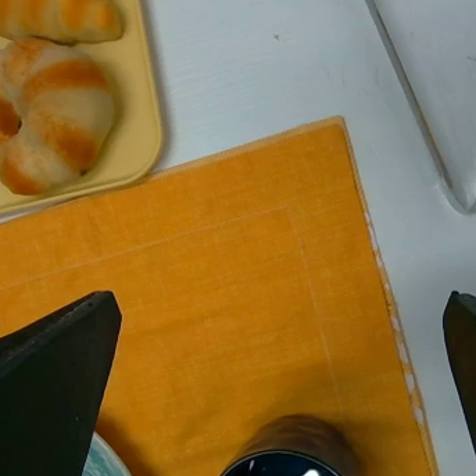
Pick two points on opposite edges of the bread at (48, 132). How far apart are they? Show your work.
True size ≈ 10.4 cm
Edges: (23, 39), (63, 184)
Size in pixels = sqrt((63 - 23)^2 + (184 - 39)^2) = 150 px
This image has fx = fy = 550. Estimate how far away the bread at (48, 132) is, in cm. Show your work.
Distance = focal length * true size / size in pixels = 550 * 10.4 / 150 = 38.1 cm
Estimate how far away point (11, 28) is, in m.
0.389
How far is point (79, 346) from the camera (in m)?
0.125
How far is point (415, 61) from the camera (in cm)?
37.4
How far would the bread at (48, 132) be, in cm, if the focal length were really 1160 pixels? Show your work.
Distance = focal length * true size / size in pixels = 1160 * 10.4 / 150 = 80.4 cm
